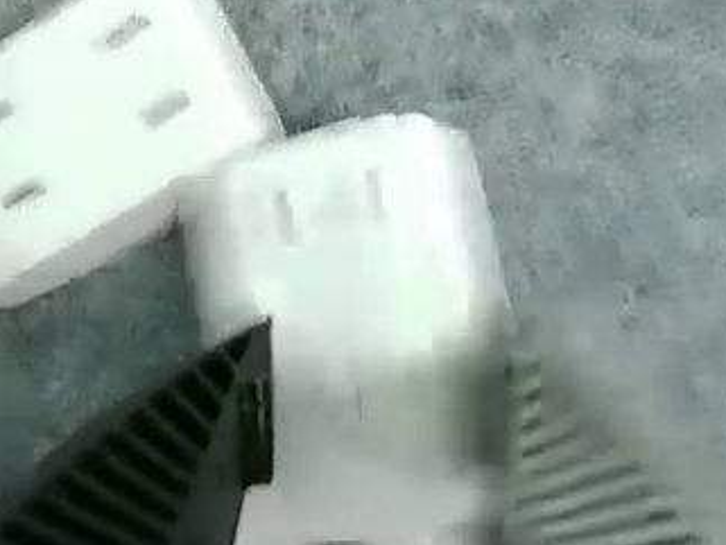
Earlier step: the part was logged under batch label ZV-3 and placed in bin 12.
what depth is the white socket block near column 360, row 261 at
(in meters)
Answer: 0.120 m.
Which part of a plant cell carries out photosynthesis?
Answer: The chloroplast
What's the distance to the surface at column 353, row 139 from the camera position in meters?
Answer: 0.120 m.
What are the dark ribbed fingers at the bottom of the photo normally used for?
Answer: Gripping and holding objects
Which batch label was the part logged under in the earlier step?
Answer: The part was logged under batch label ZV-3.
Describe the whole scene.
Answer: Two white blocks with rounded corners and narrow slots lie on a mottled grey surface. Dark ribbed gripper fingers reach in from the bottom on either side of the nearer block. The other block is at the upper left and is partly cut off by the edge of the photo.
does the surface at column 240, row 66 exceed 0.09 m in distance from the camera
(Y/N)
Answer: Y.
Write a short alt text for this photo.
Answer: A gripper with dark ribbed fingers closes around a white slotted block beside another one on a grey surface.
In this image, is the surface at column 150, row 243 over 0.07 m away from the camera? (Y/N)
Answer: Y.
